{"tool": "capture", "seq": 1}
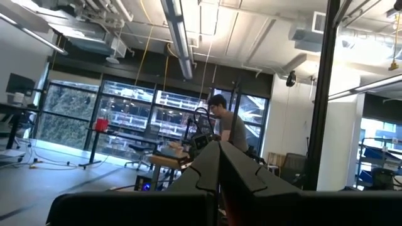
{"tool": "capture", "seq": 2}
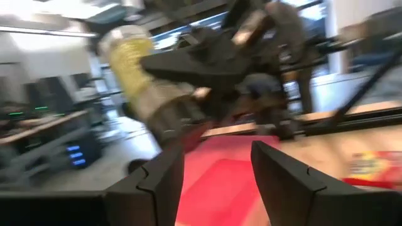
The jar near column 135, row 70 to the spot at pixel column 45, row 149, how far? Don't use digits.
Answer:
three hundred sixty-three centimetres
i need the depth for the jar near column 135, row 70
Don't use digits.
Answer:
fourteen centimetres
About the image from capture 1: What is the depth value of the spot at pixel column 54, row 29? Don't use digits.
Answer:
four hundred forty-three centimetres
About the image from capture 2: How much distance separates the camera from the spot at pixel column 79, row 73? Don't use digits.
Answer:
four hundred eighteen centimetres
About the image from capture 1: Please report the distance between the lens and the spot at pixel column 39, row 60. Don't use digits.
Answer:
four hundred fifty centimetres
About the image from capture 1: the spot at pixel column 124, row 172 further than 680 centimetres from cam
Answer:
no
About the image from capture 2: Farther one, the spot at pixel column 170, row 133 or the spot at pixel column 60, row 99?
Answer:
the spot at pixel column 60, row 99
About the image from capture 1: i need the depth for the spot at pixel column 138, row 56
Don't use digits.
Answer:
four hundred eighty-five centimetres
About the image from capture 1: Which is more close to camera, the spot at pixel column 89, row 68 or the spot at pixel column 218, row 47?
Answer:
the spot at pixel column 218, row 47
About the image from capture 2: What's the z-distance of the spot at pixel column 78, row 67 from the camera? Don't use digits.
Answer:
four hundred twenty-five centimetres
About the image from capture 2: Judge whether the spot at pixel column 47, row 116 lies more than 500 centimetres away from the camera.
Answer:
no
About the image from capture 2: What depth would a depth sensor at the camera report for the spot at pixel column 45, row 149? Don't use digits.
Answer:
two hundred ninety-four centimetres
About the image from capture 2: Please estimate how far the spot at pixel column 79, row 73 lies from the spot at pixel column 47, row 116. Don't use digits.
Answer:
one hundred forty centimetres
